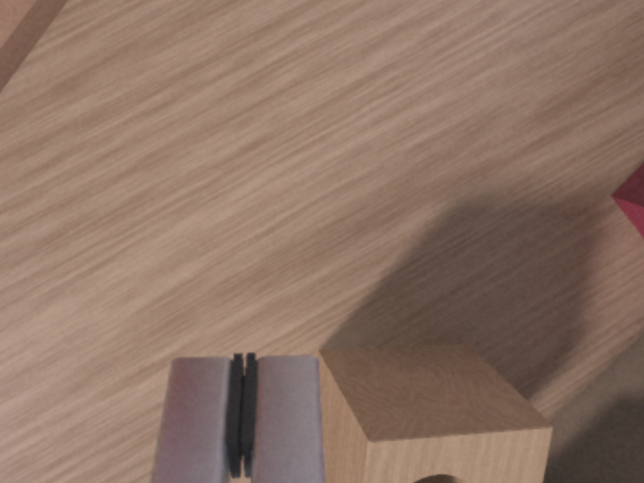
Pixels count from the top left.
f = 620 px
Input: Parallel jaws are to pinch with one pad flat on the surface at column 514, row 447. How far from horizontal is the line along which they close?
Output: 90 degrees
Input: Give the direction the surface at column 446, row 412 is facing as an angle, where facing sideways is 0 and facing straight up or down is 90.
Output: 0 degrees
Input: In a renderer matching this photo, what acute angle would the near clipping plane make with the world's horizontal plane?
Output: 24 degrees
